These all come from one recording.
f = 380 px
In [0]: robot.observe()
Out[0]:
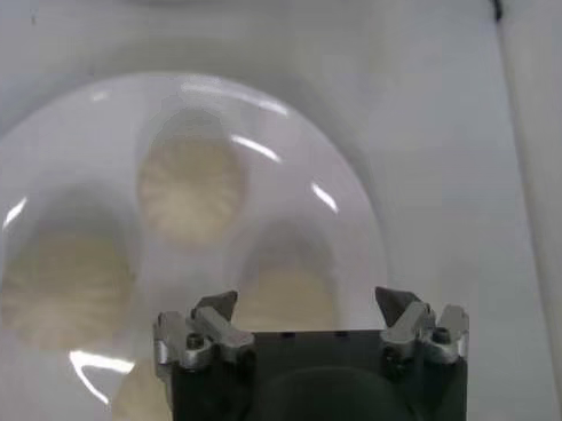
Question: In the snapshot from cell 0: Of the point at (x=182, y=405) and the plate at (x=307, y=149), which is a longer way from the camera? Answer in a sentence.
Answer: That would be the plate at (x=307, y=149).

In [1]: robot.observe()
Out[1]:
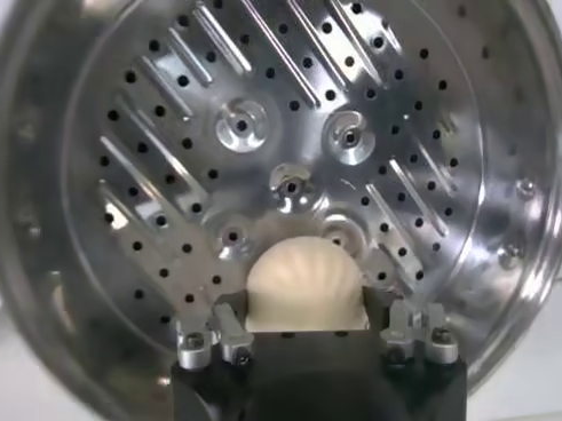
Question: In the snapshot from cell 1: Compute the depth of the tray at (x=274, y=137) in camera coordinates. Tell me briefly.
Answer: 9.7 inches.

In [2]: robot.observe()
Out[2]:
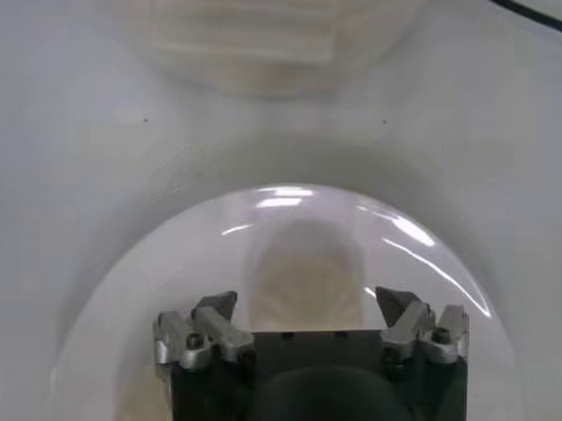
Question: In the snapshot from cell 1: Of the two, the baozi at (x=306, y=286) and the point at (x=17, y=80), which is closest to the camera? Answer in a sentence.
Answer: The nearer one is the point at (x=17, y=80).

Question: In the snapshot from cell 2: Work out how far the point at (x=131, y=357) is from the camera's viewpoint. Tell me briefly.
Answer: Around 10.1 inches.

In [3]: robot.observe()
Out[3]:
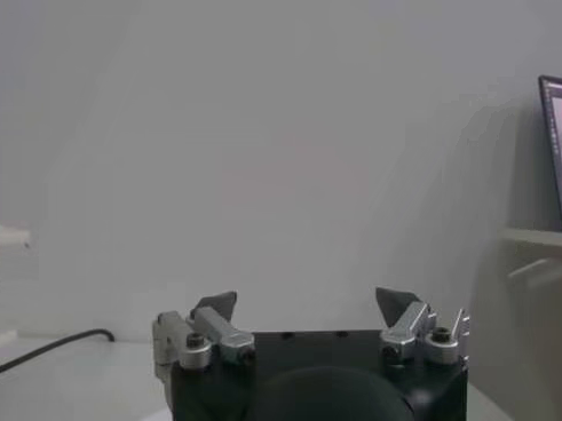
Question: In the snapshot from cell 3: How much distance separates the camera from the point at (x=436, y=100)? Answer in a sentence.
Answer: It's roughly 24.7 inches from the lens.

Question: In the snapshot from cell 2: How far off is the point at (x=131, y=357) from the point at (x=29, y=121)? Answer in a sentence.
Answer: They're about 7.6 inches apart.

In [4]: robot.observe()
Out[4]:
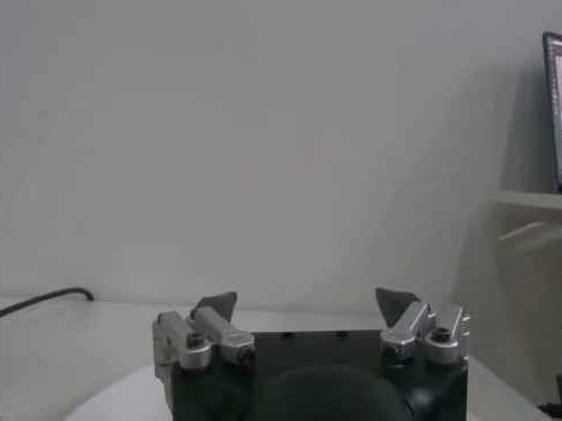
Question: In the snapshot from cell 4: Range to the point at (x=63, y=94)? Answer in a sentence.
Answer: That's 20.0 inches.

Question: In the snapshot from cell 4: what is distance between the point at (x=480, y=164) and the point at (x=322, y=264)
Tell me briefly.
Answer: About 12.8 inches.

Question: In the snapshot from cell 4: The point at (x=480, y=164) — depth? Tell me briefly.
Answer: Maybe 24.9 inches.

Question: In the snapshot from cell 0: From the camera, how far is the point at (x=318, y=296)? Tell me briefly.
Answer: About 12.3 inches.

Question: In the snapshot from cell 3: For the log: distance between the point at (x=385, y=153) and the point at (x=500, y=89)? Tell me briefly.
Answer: Approximately 9.7 inches.

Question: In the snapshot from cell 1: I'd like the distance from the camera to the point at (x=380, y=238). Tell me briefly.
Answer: Close to 10.6 inches.

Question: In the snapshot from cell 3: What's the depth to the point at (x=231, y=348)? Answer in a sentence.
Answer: Its depth is about 5.8 inches.

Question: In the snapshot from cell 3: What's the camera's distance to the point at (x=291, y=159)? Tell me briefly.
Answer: 23.4 inches from the camera.

